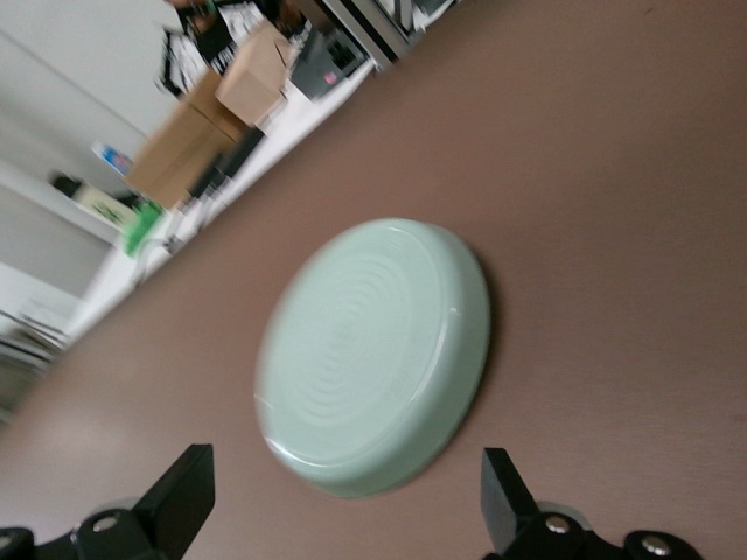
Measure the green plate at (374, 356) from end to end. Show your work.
Real size ≈ 16.6 cm
Edge pixels: (301, 476), (448, 231)
Size in the image = √((448 − 301)² + (476 − 231)²) = 286 px
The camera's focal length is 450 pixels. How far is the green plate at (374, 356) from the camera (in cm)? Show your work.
Depth = focal length × real size ÷ size in the image = 450 × 16.6 ÷ 286 = 26.1 cm
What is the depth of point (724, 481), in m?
0.149
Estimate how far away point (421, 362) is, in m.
0.228
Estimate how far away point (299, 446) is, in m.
0.259
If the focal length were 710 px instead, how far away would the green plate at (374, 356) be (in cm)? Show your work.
Depth = focal length × real size ÷ size in the image = 710 × 16.6 ÷ 286 = 41.2 cm
